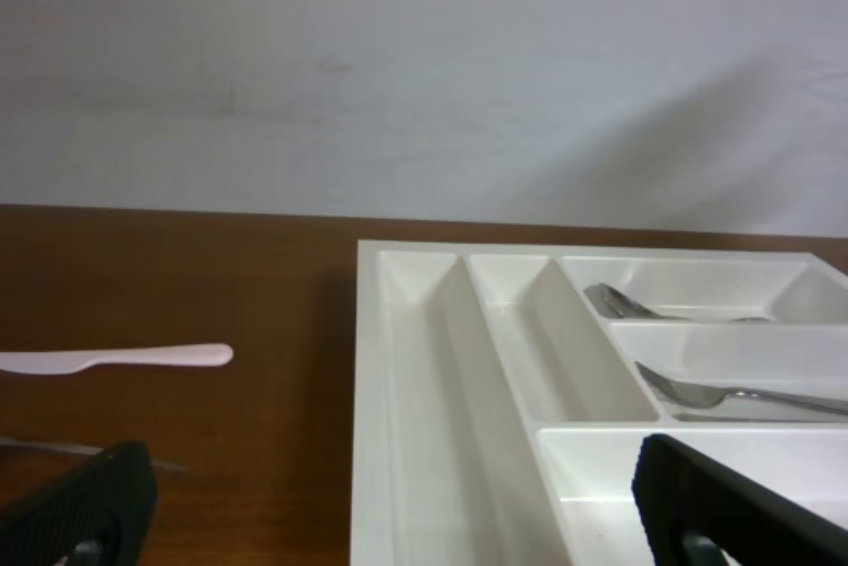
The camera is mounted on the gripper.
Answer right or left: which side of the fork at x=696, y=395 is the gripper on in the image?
left
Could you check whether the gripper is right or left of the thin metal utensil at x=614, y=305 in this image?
left
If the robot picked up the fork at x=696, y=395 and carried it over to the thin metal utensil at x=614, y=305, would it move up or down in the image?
up
